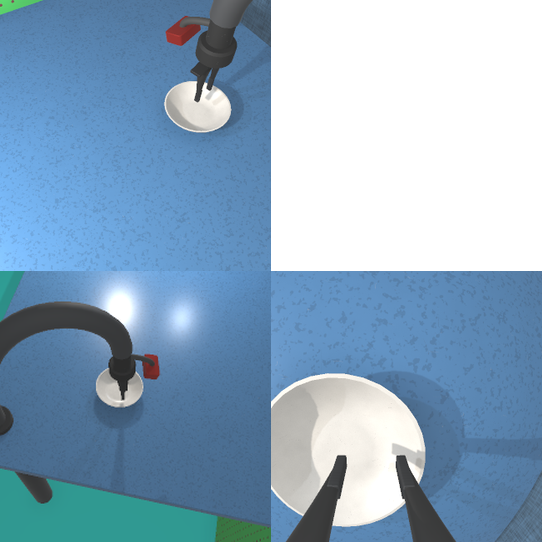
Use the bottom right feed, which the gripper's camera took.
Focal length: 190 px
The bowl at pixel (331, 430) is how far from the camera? 6.0 inches
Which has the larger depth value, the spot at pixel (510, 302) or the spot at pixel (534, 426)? the spot at pixel (534, 426)
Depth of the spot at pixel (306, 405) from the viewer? 5.3 inches
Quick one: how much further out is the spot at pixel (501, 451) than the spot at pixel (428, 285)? 2.2 inches
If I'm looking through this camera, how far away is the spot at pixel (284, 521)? 6.5 inches
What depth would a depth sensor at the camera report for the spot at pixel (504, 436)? 7.9 inches
